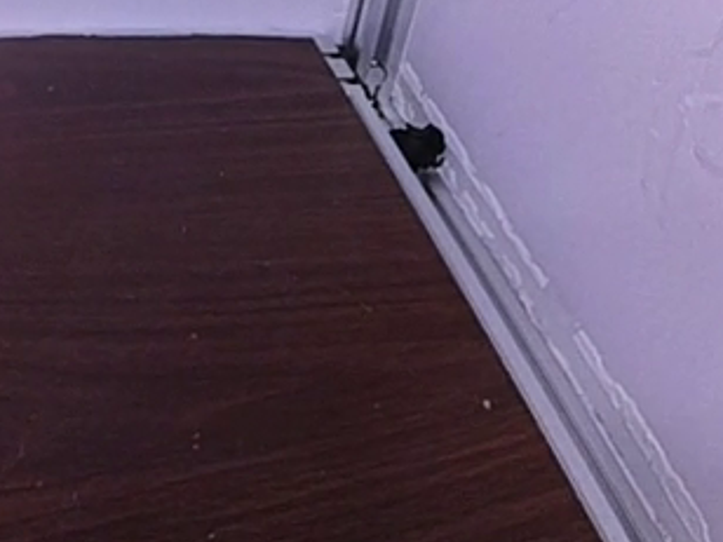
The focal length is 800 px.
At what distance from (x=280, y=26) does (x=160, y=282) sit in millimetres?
242

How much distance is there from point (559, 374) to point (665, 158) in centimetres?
10.3

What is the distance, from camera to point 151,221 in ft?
0.972

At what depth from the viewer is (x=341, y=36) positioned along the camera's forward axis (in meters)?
0.473

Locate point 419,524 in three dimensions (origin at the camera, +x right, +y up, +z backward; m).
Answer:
(0.017, -0.074, -0.225)

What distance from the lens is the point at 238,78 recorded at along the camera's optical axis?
387 mm

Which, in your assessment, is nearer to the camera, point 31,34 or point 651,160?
point 651,160

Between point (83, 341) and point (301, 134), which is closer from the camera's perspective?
point (83, 341)

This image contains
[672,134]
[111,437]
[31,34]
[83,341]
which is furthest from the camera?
[31,34]

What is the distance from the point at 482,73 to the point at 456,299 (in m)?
0.145

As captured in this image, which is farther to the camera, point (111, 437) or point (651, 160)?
point (651, 160)

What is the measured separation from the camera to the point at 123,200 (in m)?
0.301

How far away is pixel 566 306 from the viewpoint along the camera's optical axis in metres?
0.345

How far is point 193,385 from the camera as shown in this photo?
245mm

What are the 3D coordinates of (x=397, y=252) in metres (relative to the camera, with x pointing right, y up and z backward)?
(0.014, 0.007, -0.316)

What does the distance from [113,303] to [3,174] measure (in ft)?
0.276

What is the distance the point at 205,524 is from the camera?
210mm

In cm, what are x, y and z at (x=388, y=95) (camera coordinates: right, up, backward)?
(1.6, 10.3, -45.9)

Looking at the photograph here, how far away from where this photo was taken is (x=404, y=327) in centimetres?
28.5

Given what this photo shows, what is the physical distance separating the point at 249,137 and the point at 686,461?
23.0 cm

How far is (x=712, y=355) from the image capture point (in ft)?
0.879

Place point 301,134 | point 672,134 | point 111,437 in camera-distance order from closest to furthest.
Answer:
point 111,437 < point 672,134 < point 301,134

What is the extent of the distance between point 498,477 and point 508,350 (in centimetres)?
6.5
